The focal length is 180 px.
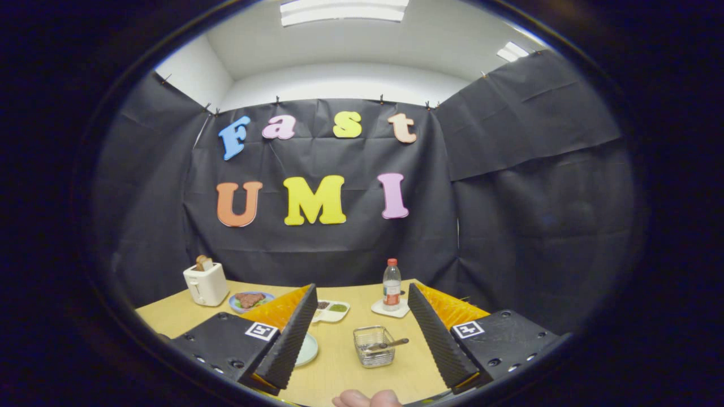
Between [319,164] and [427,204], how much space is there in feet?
2.38

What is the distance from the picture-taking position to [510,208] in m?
0.69

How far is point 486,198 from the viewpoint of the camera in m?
0.84

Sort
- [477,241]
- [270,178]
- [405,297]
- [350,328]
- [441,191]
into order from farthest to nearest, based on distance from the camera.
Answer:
[441,191] → [270,178] → [477,241] → [405,297] → [350,328]

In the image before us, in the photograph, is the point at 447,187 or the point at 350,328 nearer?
the point at 350,328

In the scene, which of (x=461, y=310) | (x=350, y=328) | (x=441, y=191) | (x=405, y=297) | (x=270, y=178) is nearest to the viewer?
(x=461, y=310)

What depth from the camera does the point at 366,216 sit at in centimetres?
105.9

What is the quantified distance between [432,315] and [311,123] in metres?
1.31

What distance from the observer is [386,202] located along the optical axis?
1.09m

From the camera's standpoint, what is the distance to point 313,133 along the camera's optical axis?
3.546 feet

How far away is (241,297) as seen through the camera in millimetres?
498

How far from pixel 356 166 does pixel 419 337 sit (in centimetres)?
105.0

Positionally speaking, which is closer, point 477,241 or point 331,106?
point 477,241

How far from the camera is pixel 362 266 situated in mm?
1011

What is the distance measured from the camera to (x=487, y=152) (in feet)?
2.68

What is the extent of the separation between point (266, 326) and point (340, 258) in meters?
0.97

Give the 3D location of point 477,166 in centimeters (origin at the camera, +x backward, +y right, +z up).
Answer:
(-89.8, 64.5, 27.5)

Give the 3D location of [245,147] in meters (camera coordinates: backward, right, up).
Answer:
(-0.958, -0.815, 0.460)

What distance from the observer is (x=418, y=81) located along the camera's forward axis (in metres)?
1.31

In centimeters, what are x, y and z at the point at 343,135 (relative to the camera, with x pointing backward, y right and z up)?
(-112.2, -16.1, 55.2)

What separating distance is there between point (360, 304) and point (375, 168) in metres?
0.88

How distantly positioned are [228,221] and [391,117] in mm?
1387
